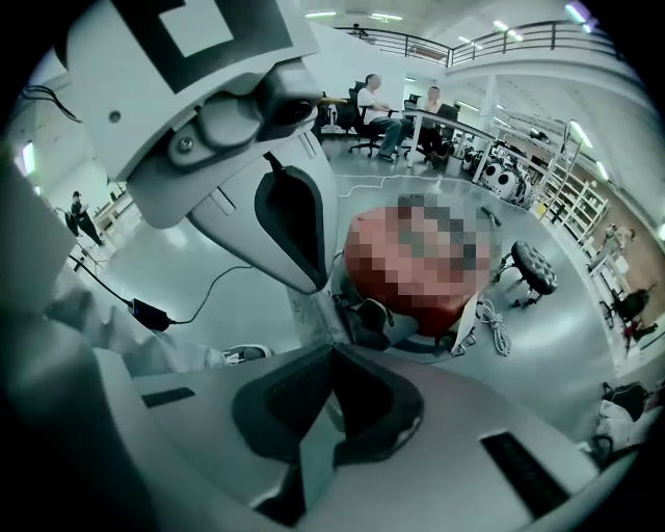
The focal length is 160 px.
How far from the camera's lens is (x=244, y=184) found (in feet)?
0.247

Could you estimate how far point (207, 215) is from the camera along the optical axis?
0.222 feet

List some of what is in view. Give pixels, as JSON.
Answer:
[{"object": "stool", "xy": [528, 267]}, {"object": "limp dust bag", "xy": [310, 309]}, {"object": "coiled cord", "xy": [502, 335]}]

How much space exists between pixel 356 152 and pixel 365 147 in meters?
0.186

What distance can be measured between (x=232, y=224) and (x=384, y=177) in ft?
5.733

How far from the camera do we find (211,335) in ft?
1.631

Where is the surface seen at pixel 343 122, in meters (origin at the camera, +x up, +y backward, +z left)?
(2.269, -2.003, -0.150)

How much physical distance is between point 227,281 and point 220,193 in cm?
73.5

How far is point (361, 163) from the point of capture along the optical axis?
1.714 metres

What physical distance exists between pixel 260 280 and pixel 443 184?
2.143 metres

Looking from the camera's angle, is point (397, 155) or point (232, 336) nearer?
point (232, 336)

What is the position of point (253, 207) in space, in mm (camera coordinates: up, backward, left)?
(32, -81, 46)

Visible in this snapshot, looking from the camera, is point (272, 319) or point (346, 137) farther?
point (346, 137)

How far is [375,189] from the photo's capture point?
1.260 m

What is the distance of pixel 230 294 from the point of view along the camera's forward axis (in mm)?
608

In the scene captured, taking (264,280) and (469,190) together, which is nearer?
(264,280)

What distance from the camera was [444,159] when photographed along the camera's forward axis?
1.805 metres

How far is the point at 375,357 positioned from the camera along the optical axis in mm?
63
